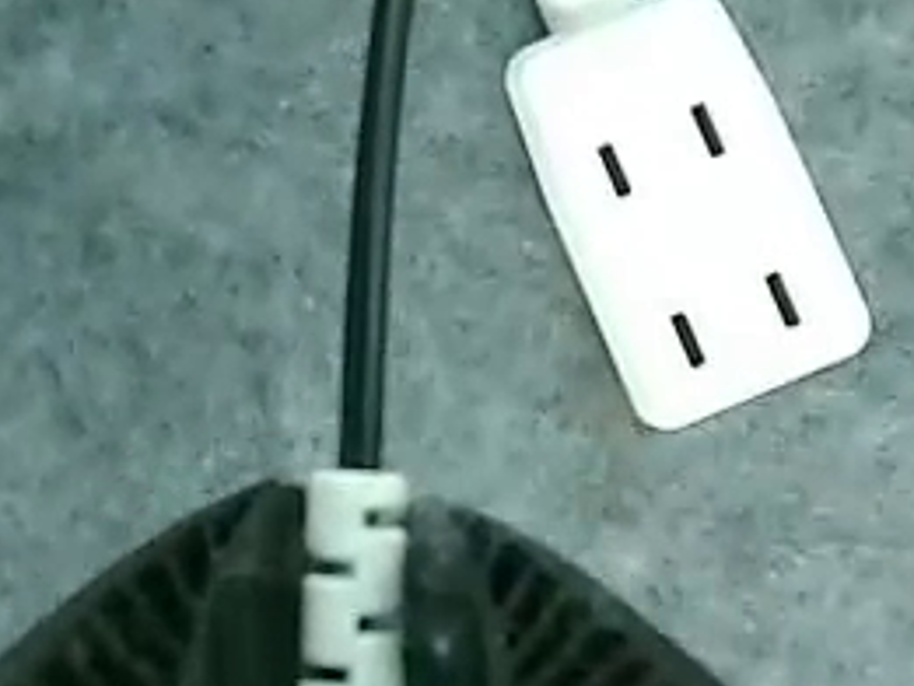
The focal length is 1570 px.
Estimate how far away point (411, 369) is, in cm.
20.8
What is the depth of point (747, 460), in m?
0.201
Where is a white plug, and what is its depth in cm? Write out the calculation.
Position in the image: (681, 190)
Opposite edges: (559, 230), (790, 129)
Apparent size = sqrt((790 - 559)**2 + (230 - 129)**2) = 252 px
Actual size ~ 3.0 cm
Distance = focal length * actual size / apparent size = 1570 * 3.0 / 252 = 18.7 cm
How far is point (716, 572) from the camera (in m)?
0.201
